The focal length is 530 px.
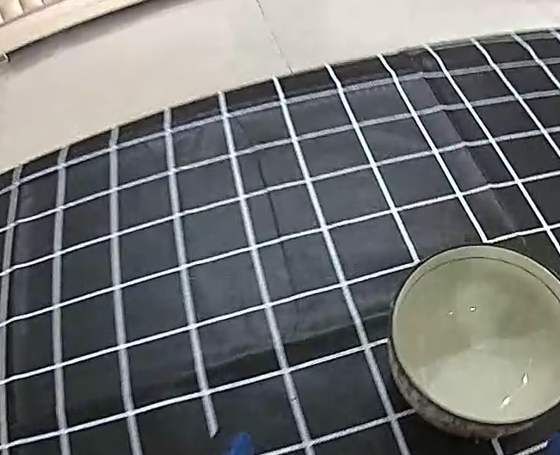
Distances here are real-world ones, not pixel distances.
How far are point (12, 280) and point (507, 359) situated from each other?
36.5cm

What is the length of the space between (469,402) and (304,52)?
110.0 centimetres

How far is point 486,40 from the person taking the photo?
1.600 feet

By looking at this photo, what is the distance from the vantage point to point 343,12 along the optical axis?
4.398ft

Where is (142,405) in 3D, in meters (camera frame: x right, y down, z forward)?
(-0.089, 0.106, 0.307)

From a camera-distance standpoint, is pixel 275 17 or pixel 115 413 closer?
pixel 115 413

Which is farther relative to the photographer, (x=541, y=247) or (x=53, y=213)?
(x=53, y=213)

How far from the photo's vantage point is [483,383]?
0.919 feet

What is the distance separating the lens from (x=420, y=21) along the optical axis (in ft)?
4.234

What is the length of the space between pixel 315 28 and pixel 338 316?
1132mm

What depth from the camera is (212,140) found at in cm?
43.6

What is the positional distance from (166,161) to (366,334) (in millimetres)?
223

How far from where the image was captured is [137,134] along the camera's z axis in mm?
455

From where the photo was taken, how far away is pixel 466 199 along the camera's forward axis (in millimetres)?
367

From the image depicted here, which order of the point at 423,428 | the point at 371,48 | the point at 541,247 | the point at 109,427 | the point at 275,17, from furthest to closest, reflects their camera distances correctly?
the point at 275,17 > the point at 371,48 > the point at 541,247 > the point at 109,427 > the point at 423,428

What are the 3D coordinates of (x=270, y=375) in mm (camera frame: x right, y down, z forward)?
(-7, 88, 307)

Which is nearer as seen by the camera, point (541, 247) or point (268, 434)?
point (268, 434)

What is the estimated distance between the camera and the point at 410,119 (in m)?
0.425

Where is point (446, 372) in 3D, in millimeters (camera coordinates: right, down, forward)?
(94, 84, 284)

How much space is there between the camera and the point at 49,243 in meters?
0.396

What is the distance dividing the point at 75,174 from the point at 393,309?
0.312 meters

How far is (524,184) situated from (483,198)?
0.039 metres

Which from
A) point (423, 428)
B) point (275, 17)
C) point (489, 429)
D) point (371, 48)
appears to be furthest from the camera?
point (275, 17)
